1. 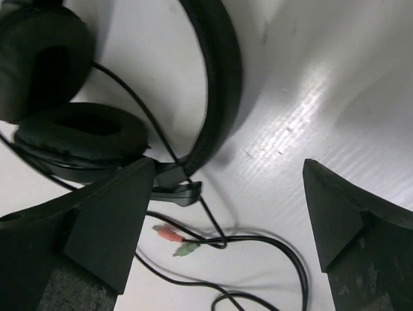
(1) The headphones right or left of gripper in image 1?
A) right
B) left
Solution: B) left
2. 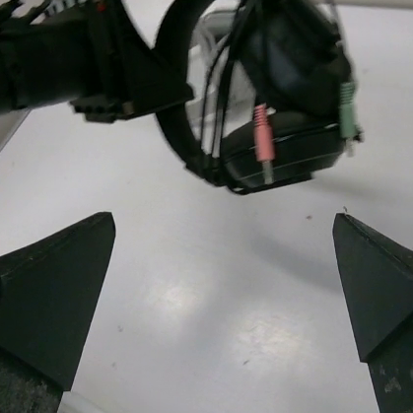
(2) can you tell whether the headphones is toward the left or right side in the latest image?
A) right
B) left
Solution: A) right
